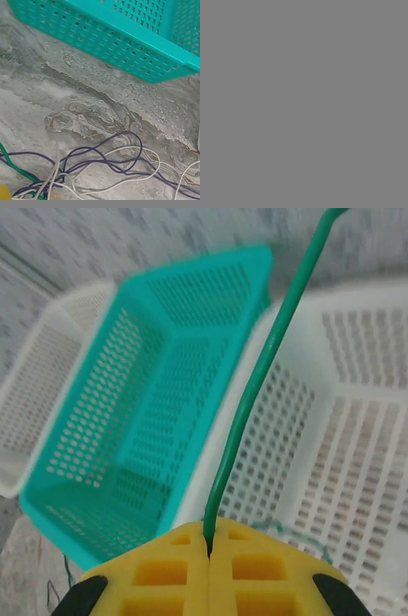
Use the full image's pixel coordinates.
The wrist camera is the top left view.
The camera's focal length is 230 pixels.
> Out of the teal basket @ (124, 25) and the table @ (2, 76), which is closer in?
The teal basket.
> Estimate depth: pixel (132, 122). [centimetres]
27 cm.
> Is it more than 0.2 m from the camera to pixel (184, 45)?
Yes.
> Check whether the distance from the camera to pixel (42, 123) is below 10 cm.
No.
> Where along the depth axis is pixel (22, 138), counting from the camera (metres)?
0.22 m.
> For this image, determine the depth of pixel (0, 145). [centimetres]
21 cm.
